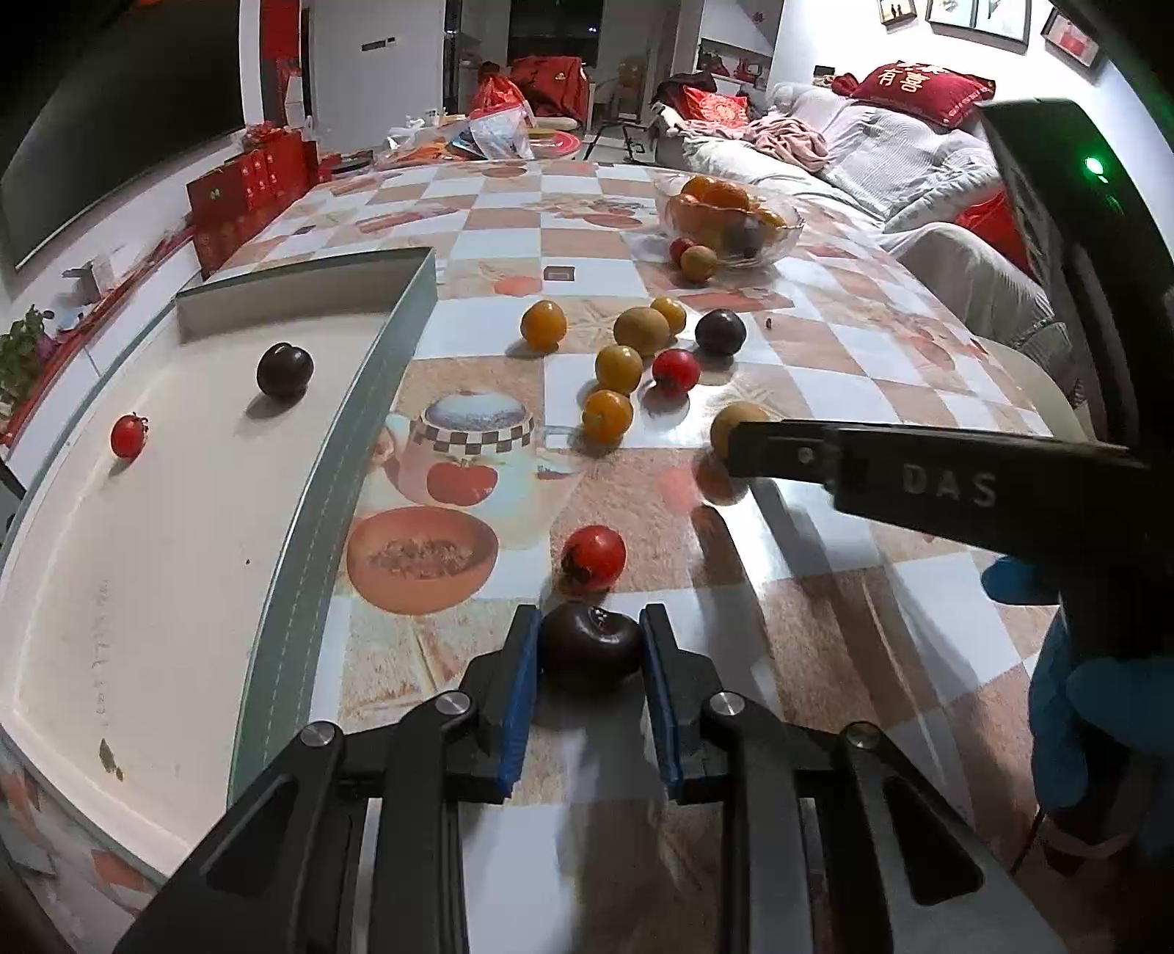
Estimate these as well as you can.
Is it false that the smooth matt red fruit at pixel (674, 369) is closer to the camera than the red tomato at pixel (593, 551)? yes
Would the red tomato at pixel (593, 551) need a longer hook than the smooth matt red fruit at pixel (674, 369) to pull it in to the camera? no
